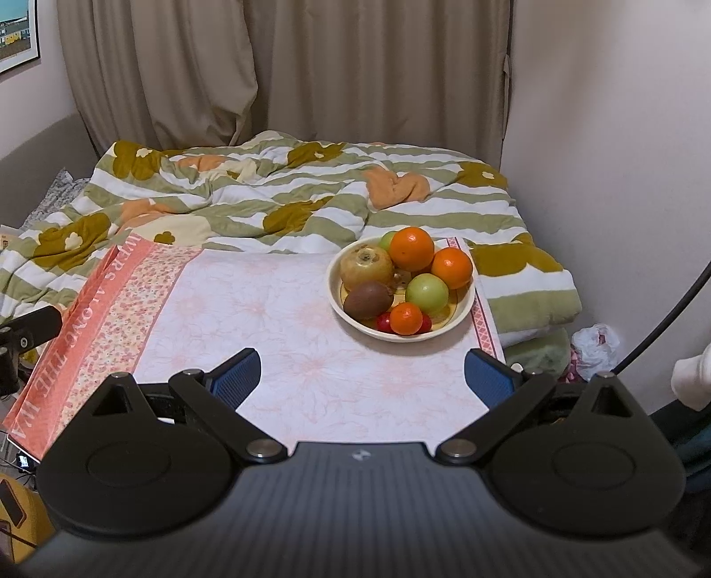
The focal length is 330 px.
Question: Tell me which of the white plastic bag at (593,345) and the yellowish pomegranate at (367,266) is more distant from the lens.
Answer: white plastic bag

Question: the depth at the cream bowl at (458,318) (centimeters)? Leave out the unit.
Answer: 38.9

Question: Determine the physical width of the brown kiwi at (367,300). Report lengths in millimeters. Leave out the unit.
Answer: 60

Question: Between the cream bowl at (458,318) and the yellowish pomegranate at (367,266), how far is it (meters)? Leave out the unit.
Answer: 0.132

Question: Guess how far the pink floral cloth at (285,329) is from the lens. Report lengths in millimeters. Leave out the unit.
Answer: 419

